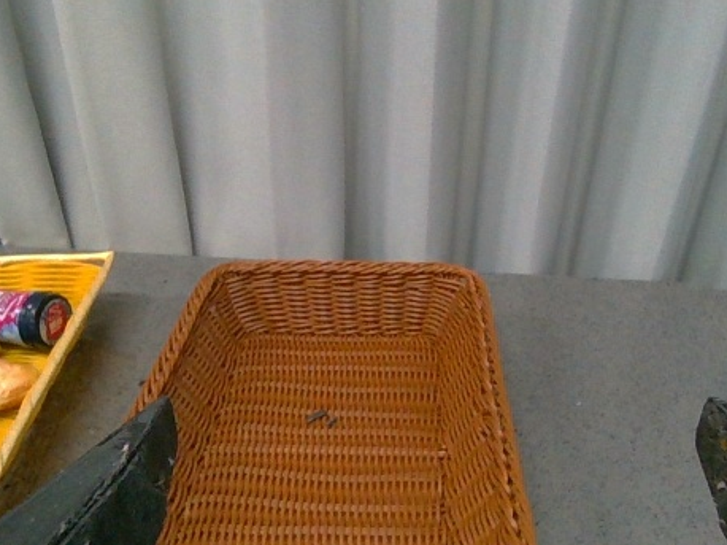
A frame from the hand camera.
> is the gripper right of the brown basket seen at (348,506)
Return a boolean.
true
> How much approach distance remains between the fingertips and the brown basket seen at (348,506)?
20 cm
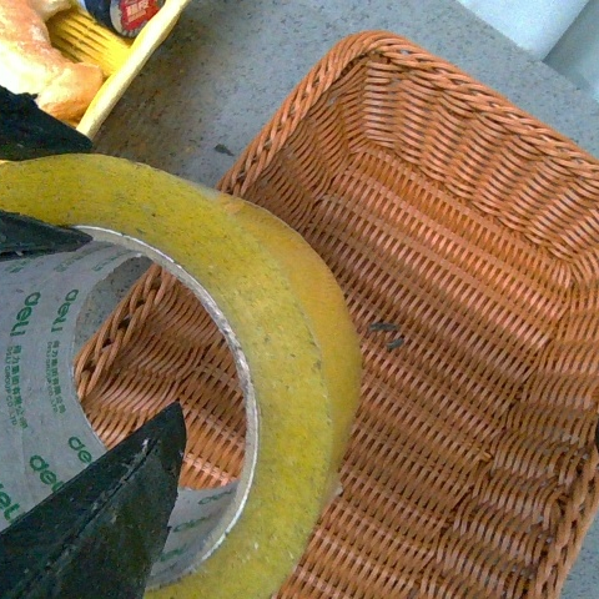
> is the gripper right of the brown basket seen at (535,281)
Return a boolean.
false
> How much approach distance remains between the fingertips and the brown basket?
21 cm
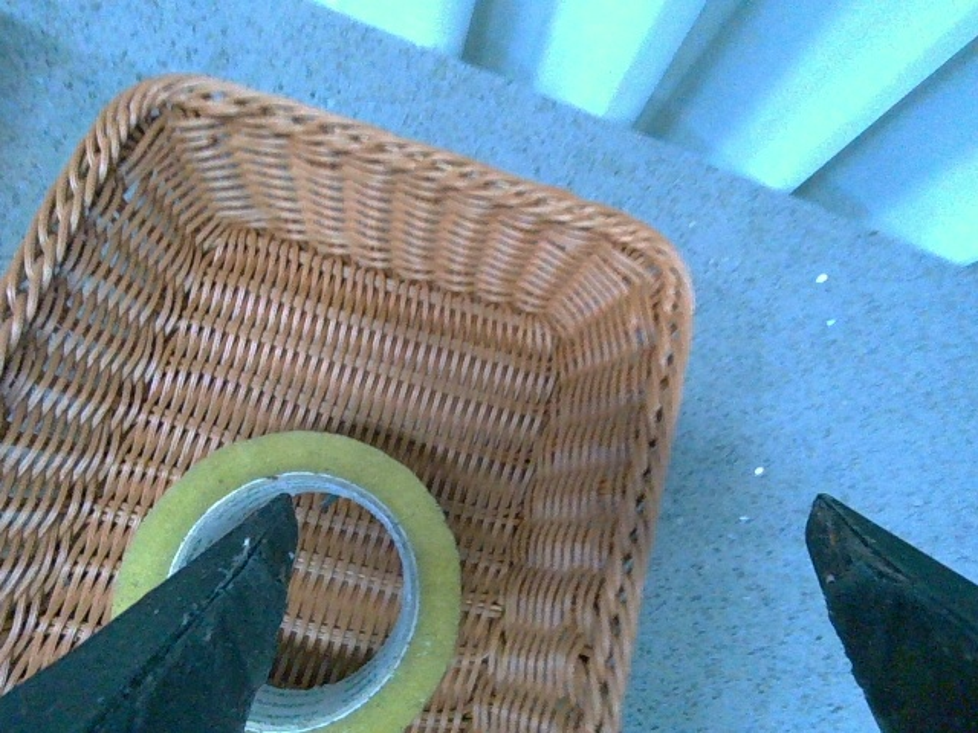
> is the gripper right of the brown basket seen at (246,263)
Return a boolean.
true
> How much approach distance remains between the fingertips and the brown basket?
19 cm
